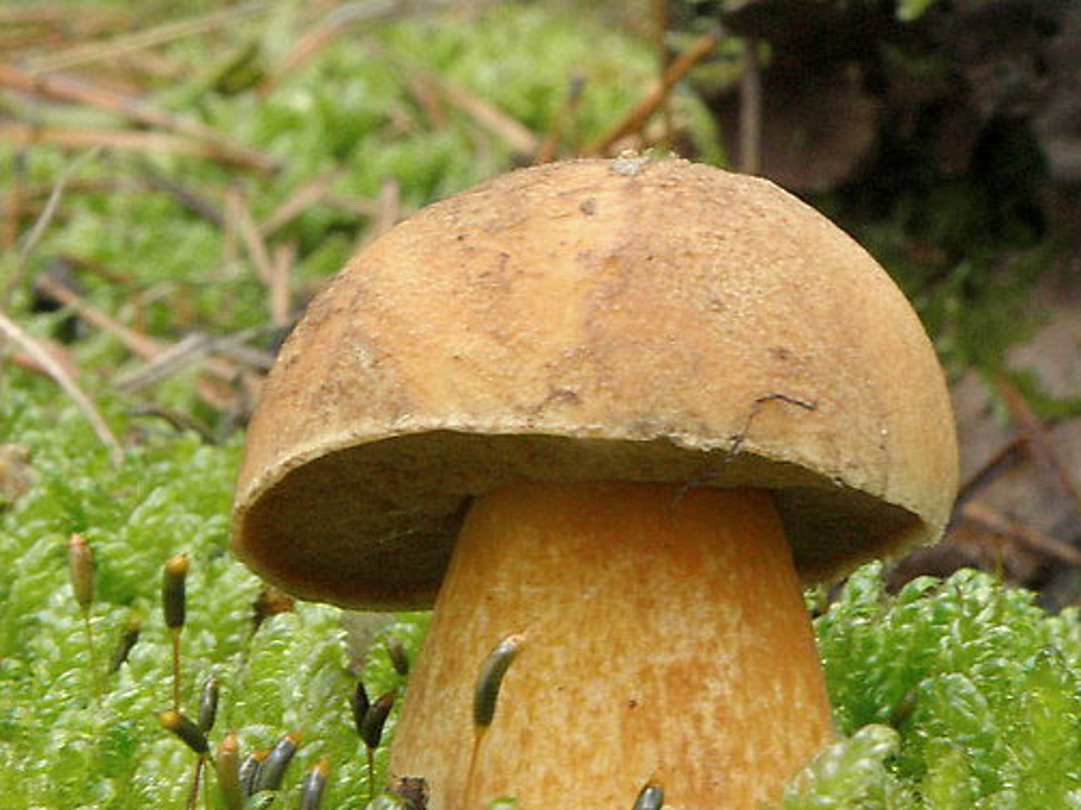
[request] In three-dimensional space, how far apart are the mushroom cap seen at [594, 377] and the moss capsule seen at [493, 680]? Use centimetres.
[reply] 1.5 centimetres
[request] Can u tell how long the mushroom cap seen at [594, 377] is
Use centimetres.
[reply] 3.4 centimetres
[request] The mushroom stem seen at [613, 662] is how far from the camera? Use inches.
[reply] 4.3 inches
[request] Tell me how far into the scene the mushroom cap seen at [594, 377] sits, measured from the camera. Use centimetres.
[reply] 9.7 centimetres
